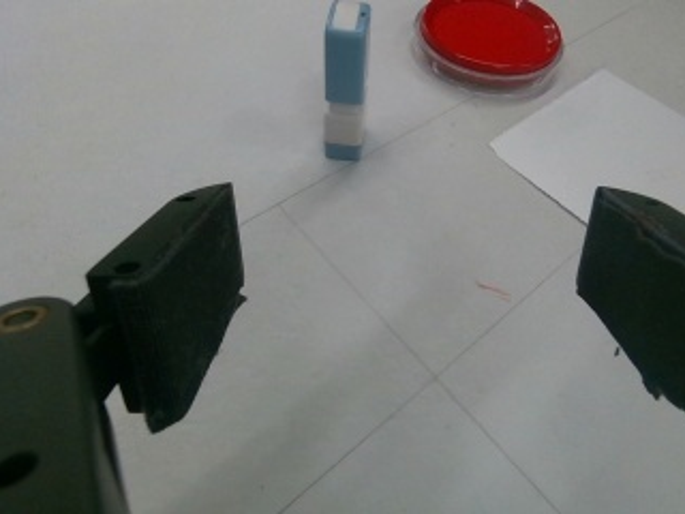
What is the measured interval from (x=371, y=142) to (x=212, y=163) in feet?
0.229

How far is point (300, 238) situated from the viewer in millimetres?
182

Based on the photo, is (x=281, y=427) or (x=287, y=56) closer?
(x=281, y=427)

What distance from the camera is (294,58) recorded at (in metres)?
0.245

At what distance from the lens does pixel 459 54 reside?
0.735 feet

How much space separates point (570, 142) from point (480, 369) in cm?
12.7

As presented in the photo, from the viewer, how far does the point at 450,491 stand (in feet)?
0.439

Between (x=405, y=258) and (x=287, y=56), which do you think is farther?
(x=287, y=56)

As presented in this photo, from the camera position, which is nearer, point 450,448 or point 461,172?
point 450,448

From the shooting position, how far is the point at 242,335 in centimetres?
16.0

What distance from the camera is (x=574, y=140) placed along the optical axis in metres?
0.215

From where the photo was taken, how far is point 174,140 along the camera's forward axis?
0.211 m

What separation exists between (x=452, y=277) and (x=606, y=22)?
0.220m

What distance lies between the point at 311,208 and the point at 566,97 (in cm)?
14.9

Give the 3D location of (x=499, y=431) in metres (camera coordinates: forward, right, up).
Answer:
(0.143, 0.050, -0.055)

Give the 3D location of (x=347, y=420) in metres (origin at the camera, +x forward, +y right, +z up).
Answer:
(0.145, 0.002, -0.051)

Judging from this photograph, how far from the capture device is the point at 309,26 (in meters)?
0.261
